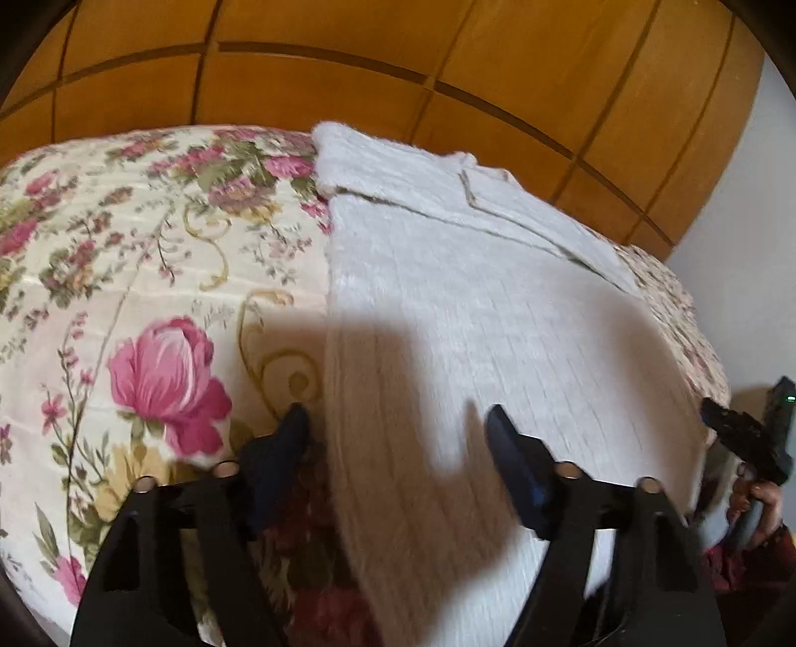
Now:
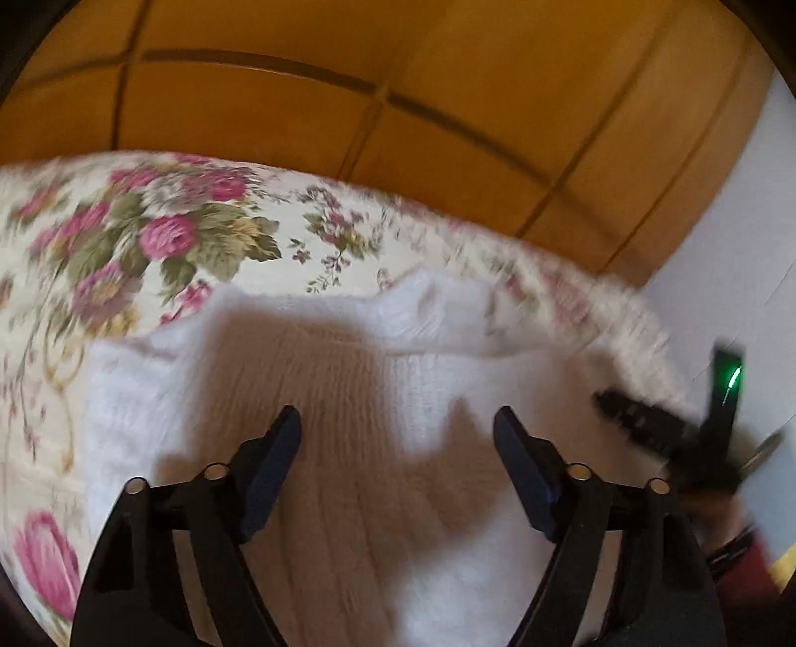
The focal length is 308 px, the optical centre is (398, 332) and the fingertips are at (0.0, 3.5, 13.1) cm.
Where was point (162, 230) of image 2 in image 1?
[283, 163]
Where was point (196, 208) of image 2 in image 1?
[306, 153]
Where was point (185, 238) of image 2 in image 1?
[305, 168]
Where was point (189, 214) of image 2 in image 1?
[301, 156]
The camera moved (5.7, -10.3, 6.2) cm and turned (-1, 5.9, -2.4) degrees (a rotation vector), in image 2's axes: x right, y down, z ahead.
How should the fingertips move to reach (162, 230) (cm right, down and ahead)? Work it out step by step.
Match in image 1: (283, 163)
Lens distortion: too large to triangulate
Depth ≈ 19.3 cm
Right of the camera ≈ -19.9 cm
Down from the camera ≈ -8.7 cm
From the fingertips = (right, down, depth) - fingertips = (-19.9, -8.7, 19.3) - (0.0, 3.5, 13.1) = (-19.9, -12.2, 6.2) cm
Would closing now pinch that exact spot? no
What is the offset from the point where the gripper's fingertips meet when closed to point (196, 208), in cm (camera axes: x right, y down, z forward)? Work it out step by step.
Match in image 1: (306, 153)
Lens distortion: too large to triangulate
Depth ≈ 22.6 cm
Right of the camera ≈ -19.0 cm
Down from the camera ≈ -11.7 cm
From the fingertips = (right, down, depth) - fingertips = (-19.0, -11.7, 22.6) - (0.0, 3.5, 13.1) = (-19.0, -15.2, 9.5) cm
Would closing now pinch that exact spot? no
